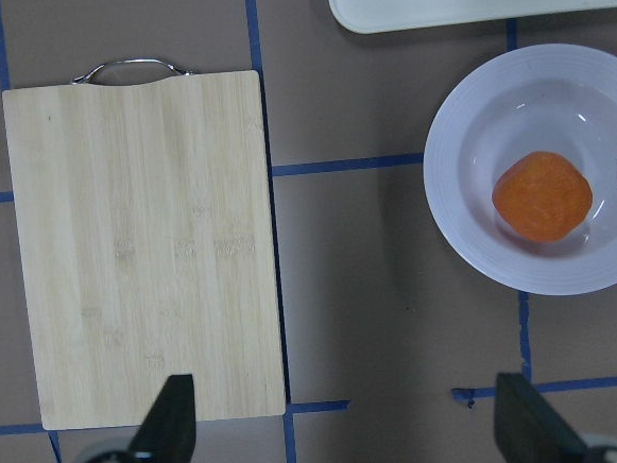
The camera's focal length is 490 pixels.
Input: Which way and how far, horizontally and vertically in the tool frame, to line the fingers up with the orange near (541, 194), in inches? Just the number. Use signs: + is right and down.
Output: (7.4, -1.6)
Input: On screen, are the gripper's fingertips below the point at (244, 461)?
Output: no
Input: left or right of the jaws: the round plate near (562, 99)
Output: right
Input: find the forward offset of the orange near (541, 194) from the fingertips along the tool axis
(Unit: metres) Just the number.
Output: 0.263
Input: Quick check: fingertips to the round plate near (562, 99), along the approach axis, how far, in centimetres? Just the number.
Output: 30.1
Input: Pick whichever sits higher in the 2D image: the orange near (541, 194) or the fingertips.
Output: the orange near (541, 194)
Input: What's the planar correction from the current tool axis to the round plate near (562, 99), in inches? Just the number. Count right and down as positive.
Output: (8.6, -4.9)
